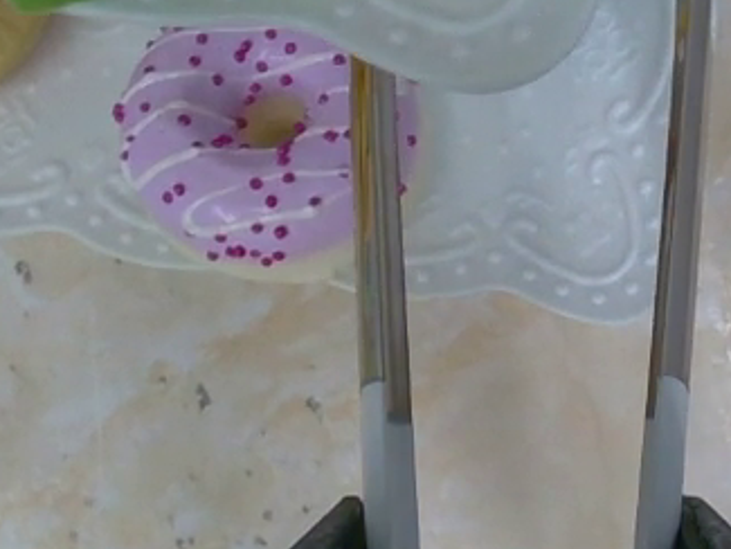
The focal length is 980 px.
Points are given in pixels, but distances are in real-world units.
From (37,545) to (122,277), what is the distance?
76 mm

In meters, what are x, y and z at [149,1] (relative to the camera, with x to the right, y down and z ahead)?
(-0.022, -0.029, 0.114)

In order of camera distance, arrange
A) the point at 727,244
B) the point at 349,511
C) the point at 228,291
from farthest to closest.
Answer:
the point at 228,291, the point at 727,244, the point at 349,511

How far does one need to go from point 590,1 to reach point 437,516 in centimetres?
17.8

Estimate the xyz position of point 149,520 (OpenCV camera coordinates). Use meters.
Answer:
(-0.057, 0.066, 0.270)

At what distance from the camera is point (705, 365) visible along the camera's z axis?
24.4 centimetres

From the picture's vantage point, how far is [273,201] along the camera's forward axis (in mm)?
214

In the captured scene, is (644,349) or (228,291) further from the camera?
(228,291)

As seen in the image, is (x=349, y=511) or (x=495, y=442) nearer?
(x=349, y=511)

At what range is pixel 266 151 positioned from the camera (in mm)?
221

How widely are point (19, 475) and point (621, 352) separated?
0.16 meters

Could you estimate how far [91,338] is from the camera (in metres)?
0.27

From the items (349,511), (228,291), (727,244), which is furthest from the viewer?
(228,291)

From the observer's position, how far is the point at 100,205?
0.842 feet

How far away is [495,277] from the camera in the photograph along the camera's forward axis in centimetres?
23.5

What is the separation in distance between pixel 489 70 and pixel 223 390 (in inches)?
6.91

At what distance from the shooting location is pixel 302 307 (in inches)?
10.40

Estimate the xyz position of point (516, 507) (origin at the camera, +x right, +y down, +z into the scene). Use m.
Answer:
(0.040, 0.062, 0.252)

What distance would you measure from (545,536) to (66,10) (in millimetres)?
186

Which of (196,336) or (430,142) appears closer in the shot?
(430,142)

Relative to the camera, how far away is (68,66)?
26.9 centimetres

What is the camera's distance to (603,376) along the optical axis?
0.817 feet

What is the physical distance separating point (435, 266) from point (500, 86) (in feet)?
0.43
